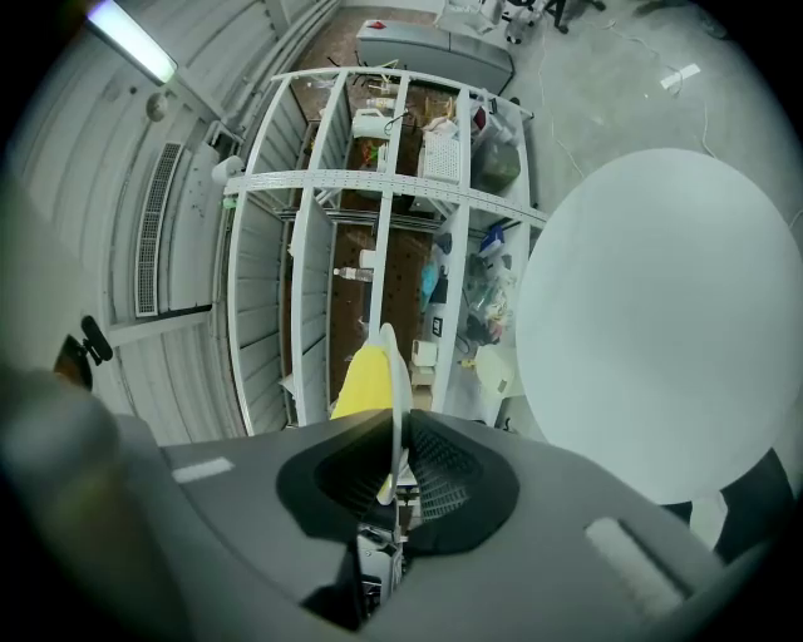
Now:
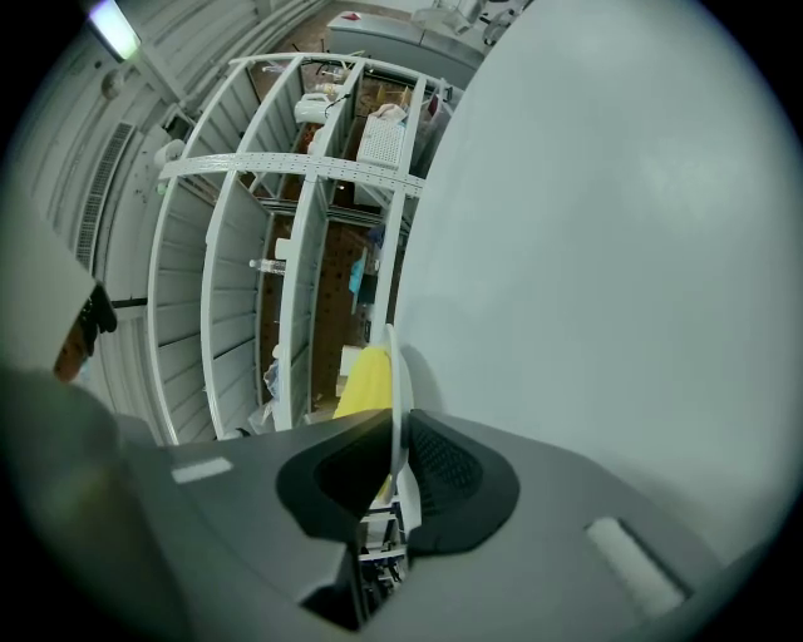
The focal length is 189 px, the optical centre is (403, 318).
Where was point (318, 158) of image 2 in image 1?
[390, 176]
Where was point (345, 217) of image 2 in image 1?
[402, 223]
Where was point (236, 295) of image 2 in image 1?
[314, 299]
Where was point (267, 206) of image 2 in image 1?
[331, 216]
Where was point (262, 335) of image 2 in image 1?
[331, 334]
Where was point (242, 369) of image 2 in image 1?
[316, 364]
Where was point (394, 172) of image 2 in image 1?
[457, 186]
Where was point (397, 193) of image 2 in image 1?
[462, 206]
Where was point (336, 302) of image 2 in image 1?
[398, 302]
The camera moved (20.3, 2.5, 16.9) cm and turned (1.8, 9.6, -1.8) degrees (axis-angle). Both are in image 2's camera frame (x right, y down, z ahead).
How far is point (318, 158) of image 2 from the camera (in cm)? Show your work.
Same point in image 1: (390, 176)
Lens distortion: too large to triangulate
Depth by eye ≈ 66.5 cm
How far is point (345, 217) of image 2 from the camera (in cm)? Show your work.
Same point in image 1: (402, 223)
Lens distortion: too large to triangulate
Depth by eye ≈ 123.9 cm
